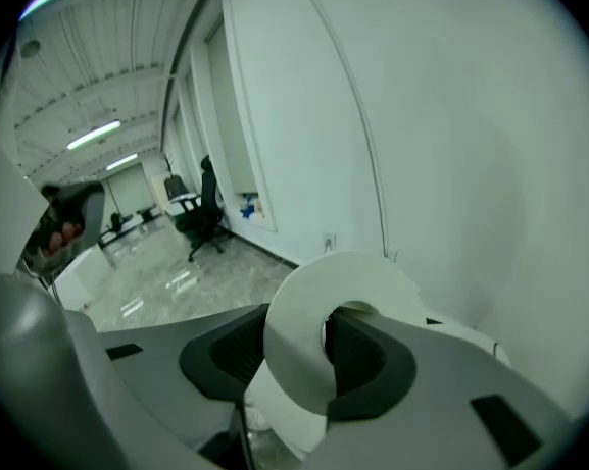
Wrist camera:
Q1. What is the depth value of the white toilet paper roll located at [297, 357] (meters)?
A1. 0.083

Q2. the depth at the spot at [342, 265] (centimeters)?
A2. 8.8

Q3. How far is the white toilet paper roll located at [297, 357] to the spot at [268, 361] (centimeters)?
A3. 1.8

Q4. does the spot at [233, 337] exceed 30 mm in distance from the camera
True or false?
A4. true

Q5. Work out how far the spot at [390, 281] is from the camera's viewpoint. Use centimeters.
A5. 8.8

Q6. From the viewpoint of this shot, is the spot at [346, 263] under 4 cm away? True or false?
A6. false

